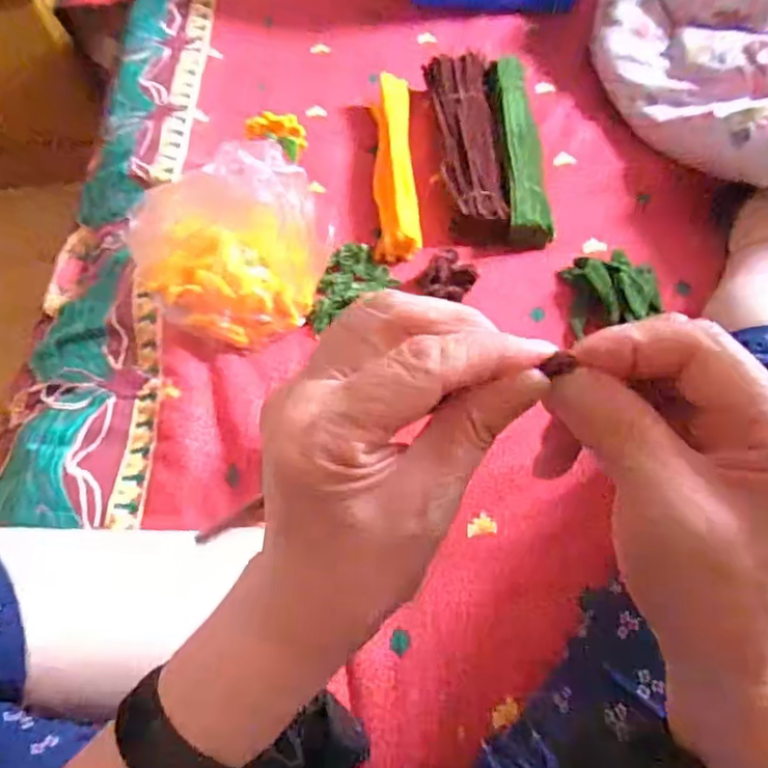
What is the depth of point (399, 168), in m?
0.763
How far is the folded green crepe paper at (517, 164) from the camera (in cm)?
77.6
